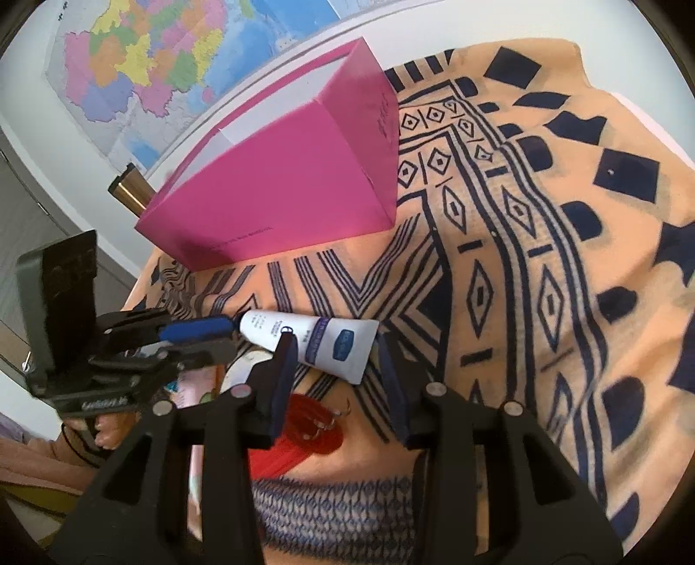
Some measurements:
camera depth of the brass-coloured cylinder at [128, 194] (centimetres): 41
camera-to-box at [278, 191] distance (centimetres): 18
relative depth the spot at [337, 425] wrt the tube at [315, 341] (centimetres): -3
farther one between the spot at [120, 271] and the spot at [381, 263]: spot at [120, 271]
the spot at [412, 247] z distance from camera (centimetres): 17
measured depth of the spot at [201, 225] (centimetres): 23
